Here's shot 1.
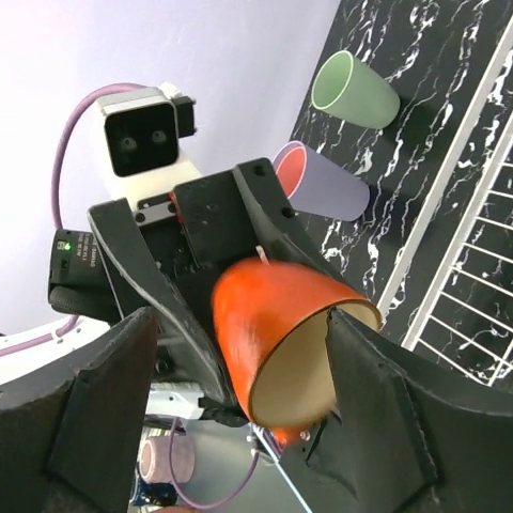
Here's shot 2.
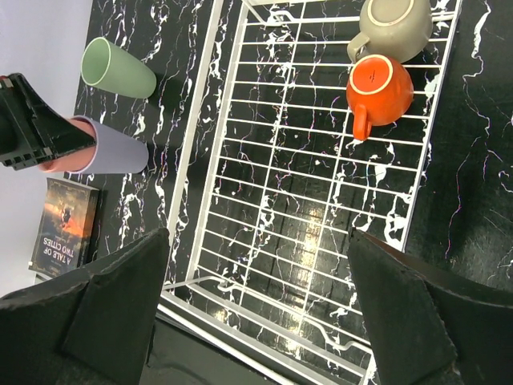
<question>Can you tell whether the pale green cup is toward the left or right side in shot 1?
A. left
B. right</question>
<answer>B</answer>
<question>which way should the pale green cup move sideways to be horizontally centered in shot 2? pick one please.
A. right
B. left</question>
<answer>A</answer>
